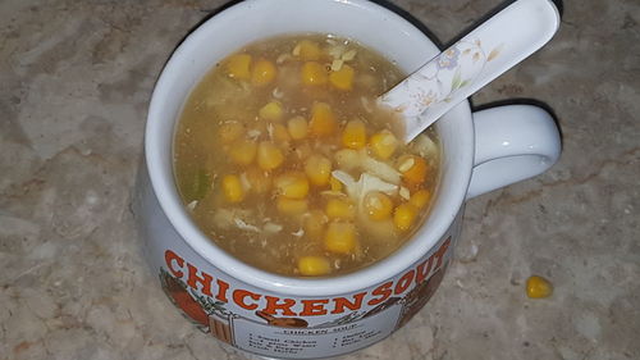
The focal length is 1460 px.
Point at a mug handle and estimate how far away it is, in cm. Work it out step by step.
Position in the image: (512, 146)
Opposite edges: (467, 190), (551, 115)
Span in the image = sqrt((551 - 467)^2 + (190 - 115)^2) = 113 px
Real span: about 3.8 cm
Distance = focal length * real span / span in the image = 1460 * 3.8 / 113 = 49.1 cm
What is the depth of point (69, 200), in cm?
58.2
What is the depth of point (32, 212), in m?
0.58
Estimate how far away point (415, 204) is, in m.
0.49
